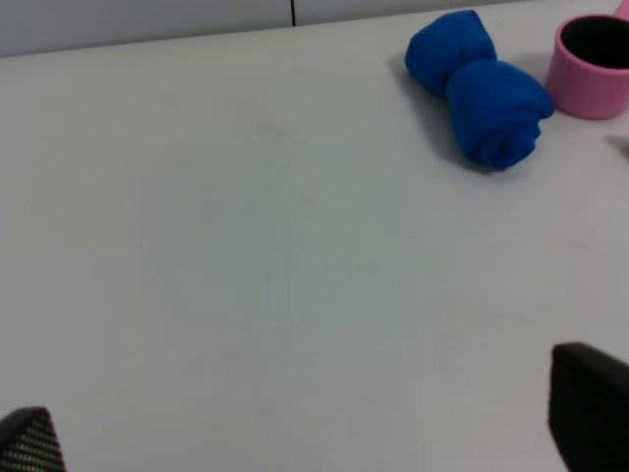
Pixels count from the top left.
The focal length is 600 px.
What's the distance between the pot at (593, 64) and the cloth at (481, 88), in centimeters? 14.8 centimeters
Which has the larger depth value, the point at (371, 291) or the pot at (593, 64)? the pot at (593, 64)
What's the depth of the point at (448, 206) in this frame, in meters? 0.473 meters
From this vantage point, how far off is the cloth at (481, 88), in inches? 18.6 inches
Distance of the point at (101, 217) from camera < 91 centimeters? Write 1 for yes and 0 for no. 1
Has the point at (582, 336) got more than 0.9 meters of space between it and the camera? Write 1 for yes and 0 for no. 0
